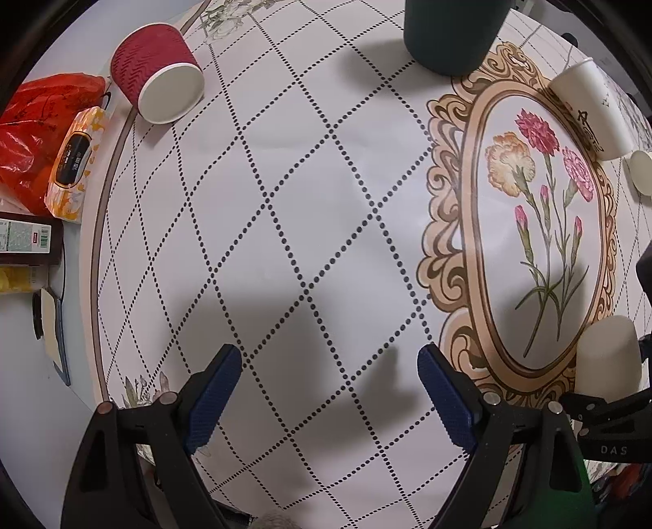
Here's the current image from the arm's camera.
1. what's the real distance the spot at pixel (374, 219) to the spot at pixel (456, 304)
(a) 1.4 inches
(b) 2.8 inches
(b) 2.8 inches
2. Can you tell if the spot at pixel (457, 159) is closer to the camera than the spot at pixel (223, 201)?
(a) Yes
(b) No
(a) Yes
3. In this picture, how far from the camera is the spot at pixel (327, 466)?
(a) 5.7 inches
(b) 3.9 inches
(a) 5.7 inches
4. Does the spot at pixel (167, 278) fall at a range of less than 3.6 inches from the camera?
(a) No
(b) Yes
(a) No
5. Where along the depth axis is the spot at pixel (357, 438), counting from the camera?
(a) 5.6 inches
(b) 27.9 inches
(c) 16.4 inches
(d) 9.6 inches
(a) 5.6 inches
